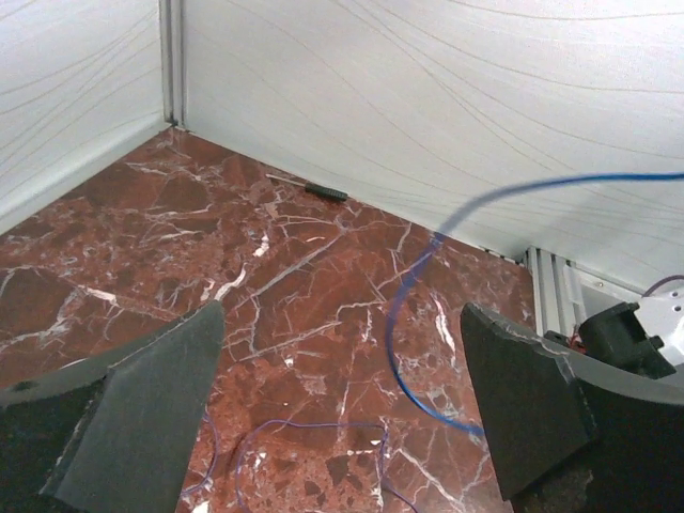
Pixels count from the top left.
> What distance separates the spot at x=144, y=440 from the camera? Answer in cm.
Approx. 8.5 centimetres
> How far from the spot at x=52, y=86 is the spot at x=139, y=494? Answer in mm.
Approx. 620 millimetres
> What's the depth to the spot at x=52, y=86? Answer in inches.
Approx. 21.0 inches
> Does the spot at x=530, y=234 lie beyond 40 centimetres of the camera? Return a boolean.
True
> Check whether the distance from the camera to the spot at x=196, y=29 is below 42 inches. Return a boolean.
True
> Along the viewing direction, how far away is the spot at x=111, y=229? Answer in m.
Approx. 0.553 metres
